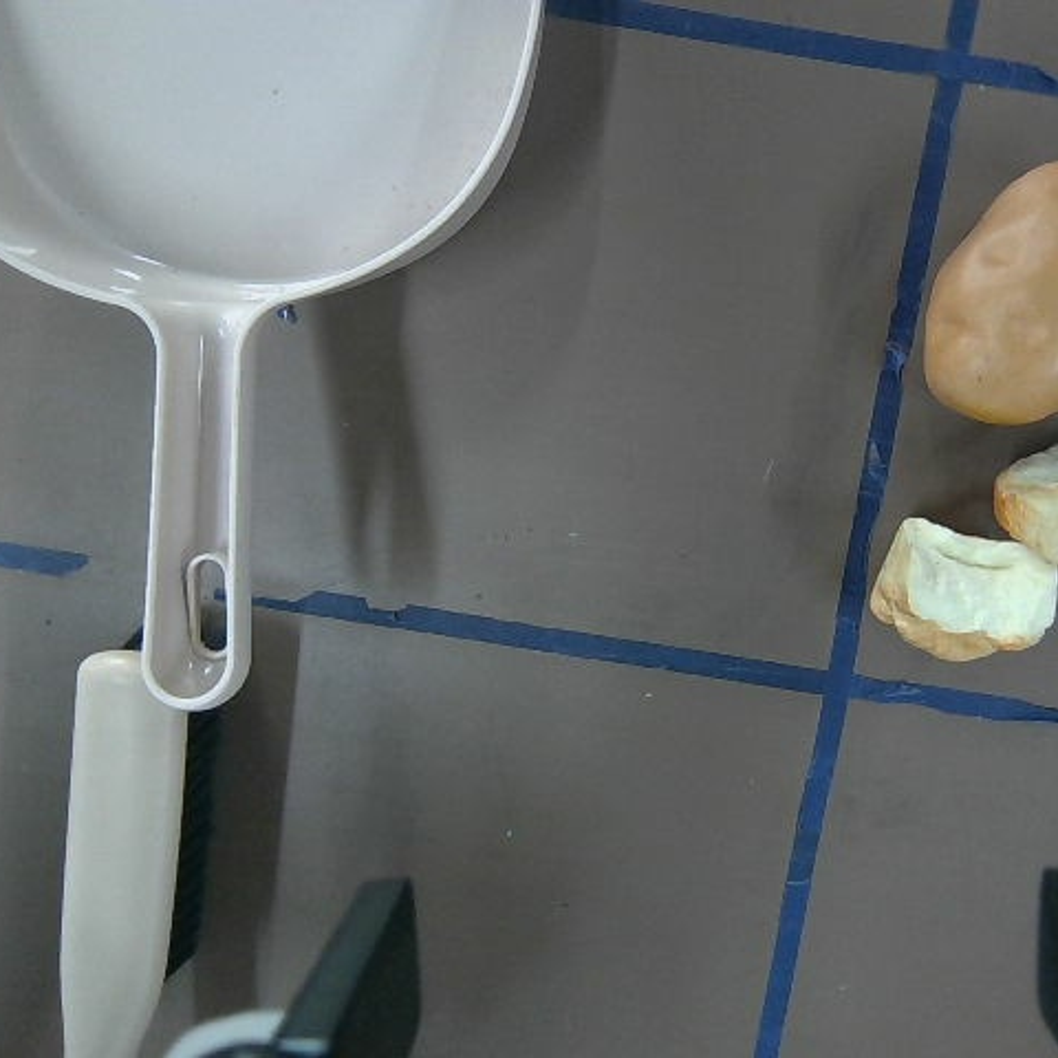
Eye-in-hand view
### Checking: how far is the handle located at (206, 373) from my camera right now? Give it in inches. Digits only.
12.6

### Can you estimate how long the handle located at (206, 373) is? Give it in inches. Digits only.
4.9

